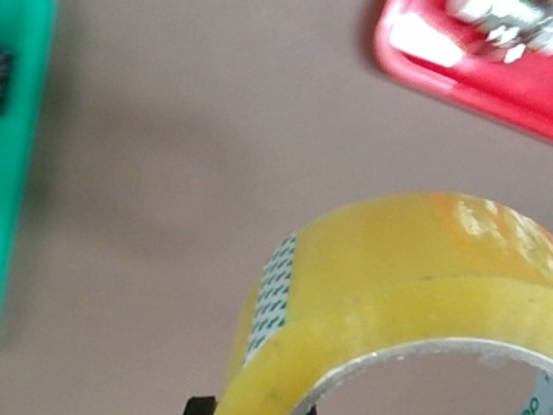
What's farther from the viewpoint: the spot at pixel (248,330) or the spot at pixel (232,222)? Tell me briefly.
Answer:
The spot at pixel (232,222), I'd say.
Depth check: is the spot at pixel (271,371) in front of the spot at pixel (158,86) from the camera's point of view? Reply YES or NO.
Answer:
YES.
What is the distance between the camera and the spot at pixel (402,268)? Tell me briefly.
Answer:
Close to 124 millimetres.
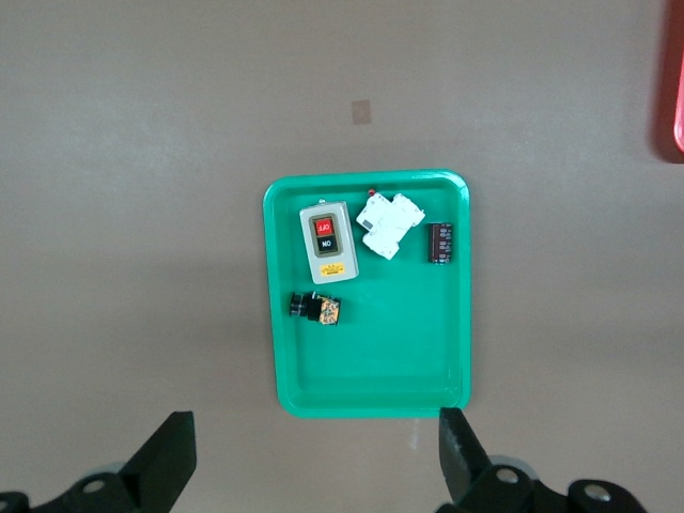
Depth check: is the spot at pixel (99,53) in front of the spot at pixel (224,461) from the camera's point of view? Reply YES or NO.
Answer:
YES.
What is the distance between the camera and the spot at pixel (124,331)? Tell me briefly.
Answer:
Close to 610 millimetres.
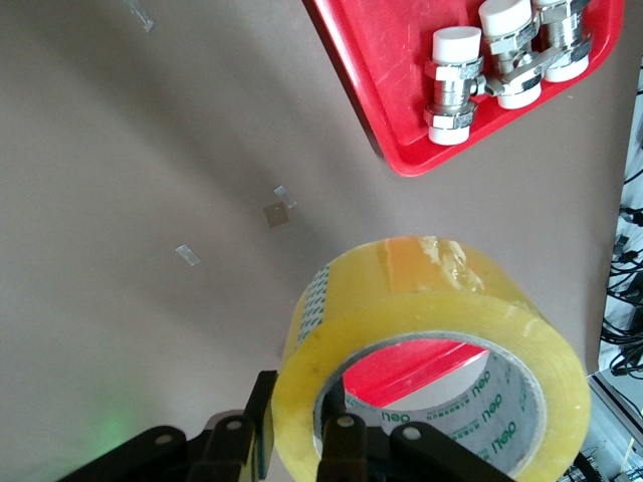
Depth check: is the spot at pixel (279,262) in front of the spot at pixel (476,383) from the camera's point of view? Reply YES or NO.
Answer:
NO.
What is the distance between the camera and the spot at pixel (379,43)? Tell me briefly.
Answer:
Close to 354 millimetres.
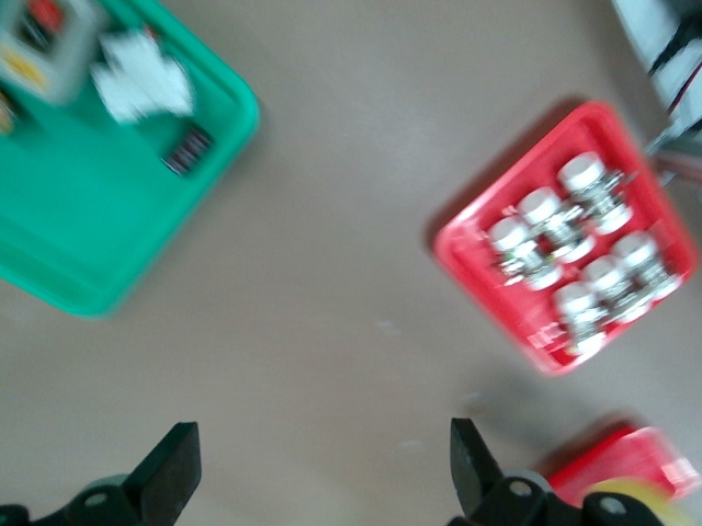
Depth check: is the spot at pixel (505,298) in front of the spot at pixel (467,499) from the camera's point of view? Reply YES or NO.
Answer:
NO.
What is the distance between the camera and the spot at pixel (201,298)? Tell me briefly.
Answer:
Close to 539 millimetres.
